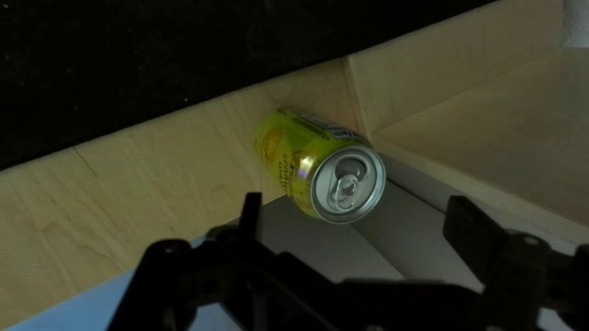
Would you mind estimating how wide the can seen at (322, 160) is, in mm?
roughly 64 mm

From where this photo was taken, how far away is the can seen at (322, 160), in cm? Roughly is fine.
roughly 21 cm

